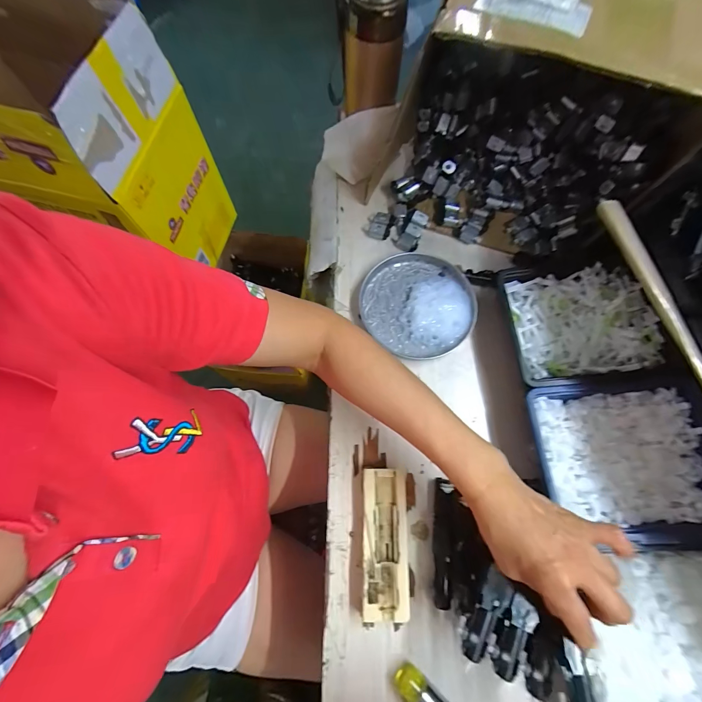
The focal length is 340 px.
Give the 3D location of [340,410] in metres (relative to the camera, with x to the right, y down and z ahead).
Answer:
(-0.013, 0.071, 0.405)

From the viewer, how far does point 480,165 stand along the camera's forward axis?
1.607ft

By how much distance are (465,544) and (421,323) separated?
0.806ft

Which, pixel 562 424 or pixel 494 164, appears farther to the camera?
pixel 494 164

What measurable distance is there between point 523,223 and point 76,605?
22.89 inches

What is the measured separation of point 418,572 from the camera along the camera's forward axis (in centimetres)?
35.4

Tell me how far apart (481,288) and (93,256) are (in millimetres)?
419

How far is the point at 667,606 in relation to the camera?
1.011ft

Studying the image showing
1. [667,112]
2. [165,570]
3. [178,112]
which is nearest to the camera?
[165,570]

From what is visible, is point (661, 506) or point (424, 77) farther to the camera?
point (424, 77)

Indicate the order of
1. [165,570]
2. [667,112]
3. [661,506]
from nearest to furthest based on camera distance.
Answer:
[165,570] → [661,506] → [667,112]

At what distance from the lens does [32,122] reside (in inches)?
14.55

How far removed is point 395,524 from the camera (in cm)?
35.3

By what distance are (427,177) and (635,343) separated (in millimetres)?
320

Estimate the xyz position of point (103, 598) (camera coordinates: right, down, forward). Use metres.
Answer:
(-0.150, 0.150, 0.205)

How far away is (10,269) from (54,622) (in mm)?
186

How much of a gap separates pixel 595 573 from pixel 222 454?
0.308 metres

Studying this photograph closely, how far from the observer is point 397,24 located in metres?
0.361

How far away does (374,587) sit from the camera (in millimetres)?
338

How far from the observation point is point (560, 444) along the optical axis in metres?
0.353

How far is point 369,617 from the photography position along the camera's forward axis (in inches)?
12.82

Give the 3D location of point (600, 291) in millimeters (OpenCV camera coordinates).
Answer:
(281, -67, 381)

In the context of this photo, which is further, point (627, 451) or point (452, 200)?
point (452, 200)
